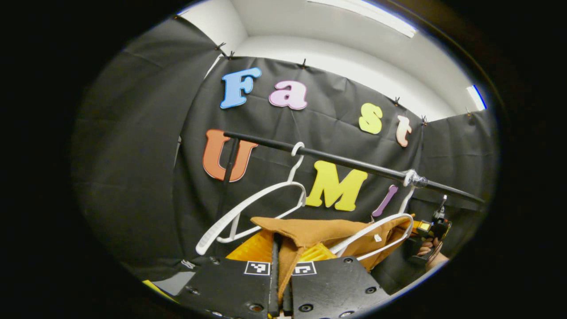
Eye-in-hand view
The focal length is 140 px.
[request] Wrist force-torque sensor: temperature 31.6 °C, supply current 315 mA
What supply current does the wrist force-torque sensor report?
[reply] The sensor reports a supply current of 315 mA.
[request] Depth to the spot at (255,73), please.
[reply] approx. 0.627 metres
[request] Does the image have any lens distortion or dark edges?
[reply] Yes, it has a strong fisheye distortion and is surrounded by a black border.
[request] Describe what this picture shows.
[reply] A fisheye view shows white hangers and a brown garment near a dark rail, with colourful letters on a black backdrop behind and a black gripper at the bottom.
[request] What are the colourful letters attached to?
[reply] The colourful letters are on a black cloth backdrop.
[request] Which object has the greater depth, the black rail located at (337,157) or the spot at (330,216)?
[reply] the spot at (330,216)
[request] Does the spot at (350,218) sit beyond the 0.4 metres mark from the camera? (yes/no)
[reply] yes
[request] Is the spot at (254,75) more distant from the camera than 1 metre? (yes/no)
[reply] no
